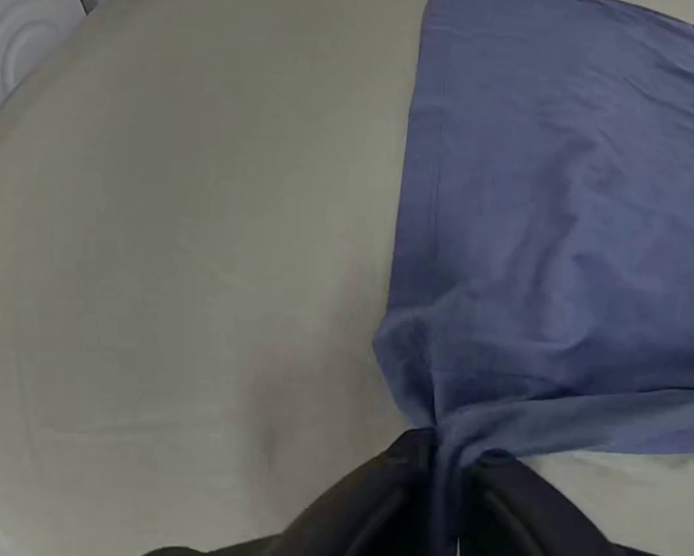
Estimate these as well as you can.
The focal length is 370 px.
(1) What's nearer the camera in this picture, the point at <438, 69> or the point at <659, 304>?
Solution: the point at <659, 304>
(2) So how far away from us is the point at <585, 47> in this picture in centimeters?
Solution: approx. 22.8 centimeters
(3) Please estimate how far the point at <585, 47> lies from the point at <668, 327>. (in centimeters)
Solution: approx. 24.8 centimeters
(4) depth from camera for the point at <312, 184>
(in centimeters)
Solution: approx. 20.8 centimeters
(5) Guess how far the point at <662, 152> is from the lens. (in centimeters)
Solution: approx. 17.7 centimeters
